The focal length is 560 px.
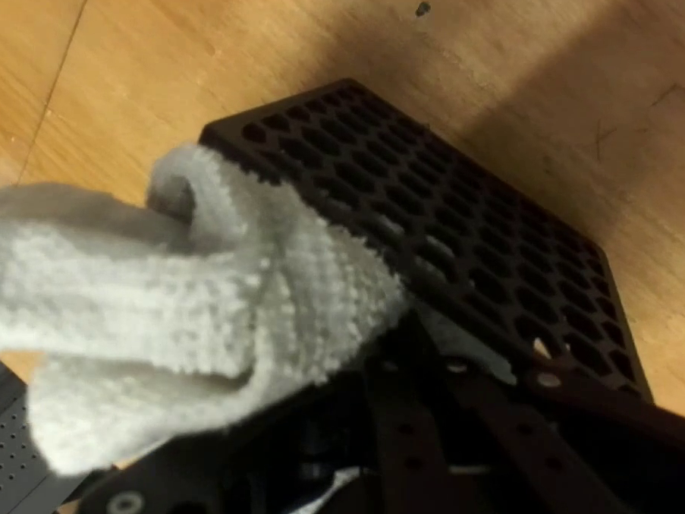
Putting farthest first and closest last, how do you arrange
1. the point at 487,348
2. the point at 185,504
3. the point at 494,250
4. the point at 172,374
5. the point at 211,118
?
the point at 211,118 > the point at 494,250 > the point at 487,348 > the point at 172,374 > the point at 185,504

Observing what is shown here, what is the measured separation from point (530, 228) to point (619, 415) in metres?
0.110

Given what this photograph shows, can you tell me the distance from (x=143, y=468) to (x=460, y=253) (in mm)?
107

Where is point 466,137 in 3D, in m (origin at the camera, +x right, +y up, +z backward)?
(0.054, 0.052, -0.251)

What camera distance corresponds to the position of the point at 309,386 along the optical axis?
0.380 feet

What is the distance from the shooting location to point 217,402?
103 mm

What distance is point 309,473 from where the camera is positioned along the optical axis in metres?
0.119

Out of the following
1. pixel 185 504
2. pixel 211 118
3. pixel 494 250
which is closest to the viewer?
pixel 185 504

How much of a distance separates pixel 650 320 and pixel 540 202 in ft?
0.234

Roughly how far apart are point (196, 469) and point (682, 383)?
0.815 ft

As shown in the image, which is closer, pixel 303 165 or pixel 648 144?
pixel 303 165

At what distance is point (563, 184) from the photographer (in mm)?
247

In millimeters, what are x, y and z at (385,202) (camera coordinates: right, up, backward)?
(12, 16, -164)

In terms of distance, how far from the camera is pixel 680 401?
26.8 cm

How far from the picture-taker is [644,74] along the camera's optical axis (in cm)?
22.4

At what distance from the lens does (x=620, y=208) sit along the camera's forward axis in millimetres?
245

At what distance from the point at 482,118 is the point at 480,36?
3.3cm

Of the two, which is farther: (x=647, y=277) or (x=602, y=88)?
(x=647, y=277)

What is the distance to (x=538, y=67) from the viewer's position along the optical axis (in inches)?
9.19

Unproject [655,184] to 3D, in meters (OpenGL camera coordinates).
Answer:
(0.125, 0.029, -0.238)

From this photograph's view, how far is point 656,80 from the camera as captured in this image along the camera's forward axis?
0.735 feet

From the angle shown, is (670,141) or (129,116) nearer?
(670,141)

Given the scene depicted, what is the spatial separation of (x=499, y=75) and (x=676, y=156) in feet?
0.245
